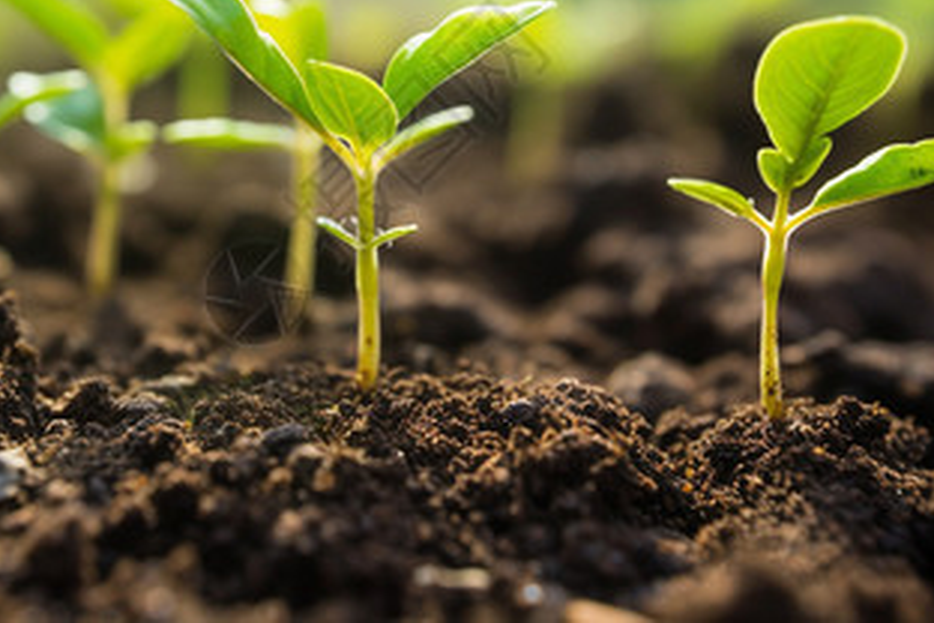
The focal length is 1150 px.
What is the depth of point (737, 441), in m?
0.20
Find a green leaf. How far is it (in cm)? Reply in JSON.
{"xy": [232, 28], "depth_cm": 17.7}
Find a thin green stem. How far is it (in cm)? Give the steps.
Location: (366, 280)
Edges: (366, 163), (369, 390)
Size in the image = √((369 - 366)² + (390 - 163)²) = 227 px
Actual size ≈ 3.9 cm
Depth = focal length · actual size / size in the image = 1150 · 3.9 / 227 = 19.8 cm
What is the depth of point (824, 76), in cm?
17.6
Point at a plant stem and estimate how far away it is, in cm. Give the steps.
Location: (773, 310)
Edges: (770, 417), (779, 193)
Size in the image = √((779 - 770)² + (417 - 193)²) = 224 px
Actual size ≈ 3.8 cm
Depth = focal length · actual size / size in the image = 1150 · 3.8 / 224 = 19.5 cm
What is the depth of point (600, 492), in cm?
17.6
